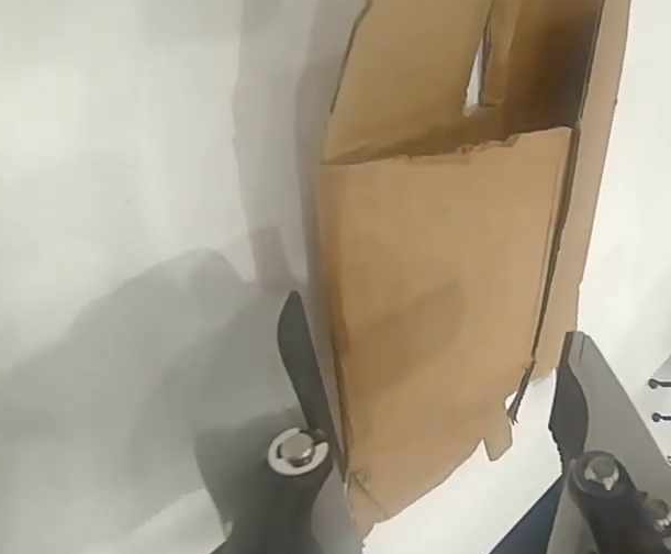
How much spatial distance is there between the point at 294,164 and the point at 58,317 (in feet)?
0.191

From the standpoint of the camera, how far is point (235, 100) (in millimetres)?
119

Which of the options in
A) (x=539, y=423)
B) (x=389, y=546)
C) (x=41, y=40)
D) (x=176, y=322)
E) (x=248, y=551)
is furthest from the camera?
(x=539, y=423)

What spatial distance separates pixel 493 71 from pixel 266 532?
5.27 inches

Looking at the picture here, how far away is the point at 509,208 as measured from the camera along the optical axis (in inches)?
5.49

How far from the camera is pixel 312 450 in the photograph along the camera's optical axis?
0.094 m

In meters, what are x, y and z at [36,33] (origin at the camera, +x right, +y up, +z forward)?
(-0.046, 0.038, 0.097)

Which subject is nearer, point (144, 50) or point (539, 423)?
point (144, 50)

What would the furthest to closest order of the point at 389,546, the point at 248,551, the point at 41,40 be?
1. the point at 389,546
2. the point at 41,40
3. the point at 248,551

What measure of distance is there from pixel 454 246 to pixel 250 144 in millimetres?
52

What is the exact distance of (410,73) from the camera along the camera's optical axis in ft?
0.413

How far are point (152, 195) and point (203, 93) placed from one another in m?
0.022

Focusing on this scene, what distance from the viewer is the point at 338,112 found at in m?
0.117

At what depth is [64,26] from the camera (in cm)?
9.9

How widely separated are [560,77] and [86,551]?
189 millimetres

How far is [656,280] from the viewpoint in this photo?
318mm

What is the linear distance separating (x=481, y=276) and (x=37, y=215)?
9.9 centimetres

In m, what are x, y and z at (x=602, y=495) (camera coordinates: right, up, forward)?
(0.044, -0.036, 0.078)

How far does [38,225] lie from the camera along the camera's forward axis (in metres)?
0.104

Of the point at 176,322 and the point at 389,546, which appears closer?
the point at 176,322

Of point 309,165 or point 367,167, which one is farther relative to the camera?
point 309,165

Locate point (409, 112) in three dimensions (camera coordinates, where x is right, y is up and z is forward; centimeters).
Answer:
(1.8, 3.9, 13.1)

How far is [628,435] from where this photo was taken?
93mm
